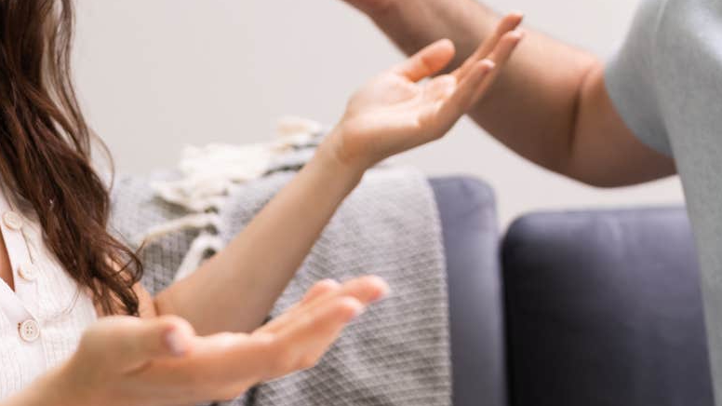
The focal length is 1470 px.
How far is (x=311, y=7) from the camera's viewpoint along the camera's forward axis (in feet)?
8.49

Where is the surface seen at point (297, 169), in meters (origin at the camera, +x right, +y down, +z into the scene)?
(-0.08, -0.04, 1.89)

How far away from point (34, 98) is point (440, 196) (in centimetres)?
68

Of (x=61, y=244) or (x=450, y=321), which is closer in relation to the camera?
(x=61, y=244)

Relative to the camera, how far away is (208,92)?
2585 mm

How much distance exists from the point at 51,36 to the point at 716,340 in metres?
0.78

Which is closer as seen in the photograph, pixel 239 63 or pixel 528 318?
pixel 528 318

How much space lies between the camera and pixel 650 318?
186 centimetres

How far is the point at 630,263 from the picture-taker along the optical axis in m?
1.88

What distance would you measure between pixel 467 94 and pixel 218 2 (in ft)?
3.69

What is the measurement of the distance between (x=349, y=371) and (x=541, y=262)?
0.30 m

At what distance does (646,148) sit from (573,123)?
0.31ft

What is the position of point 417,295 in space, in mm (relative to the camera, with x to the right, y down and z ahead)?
(67, 111, 1805)

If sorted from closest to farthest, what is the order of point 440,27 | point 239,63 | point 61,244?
point 61,244, point 440,27, point 239,63

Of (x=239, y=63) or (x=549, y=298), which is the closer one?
(x=549, y=298)

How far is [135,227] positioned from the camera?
1796 millimetres

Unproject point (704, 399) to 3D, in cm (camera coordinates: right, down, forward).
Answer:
(41, 23, 184)

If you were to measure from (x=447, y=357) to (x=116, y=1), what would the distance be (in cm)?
104

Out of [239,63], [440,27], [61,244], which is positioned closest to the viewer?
[61,244]

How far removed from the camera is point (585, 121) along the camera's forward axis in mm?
1819

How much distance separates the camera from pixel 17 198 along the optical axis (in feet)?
4.39

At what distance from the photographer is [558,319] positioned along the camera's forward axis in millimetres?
1870

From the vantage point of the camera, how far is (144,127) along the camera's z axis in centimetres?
256
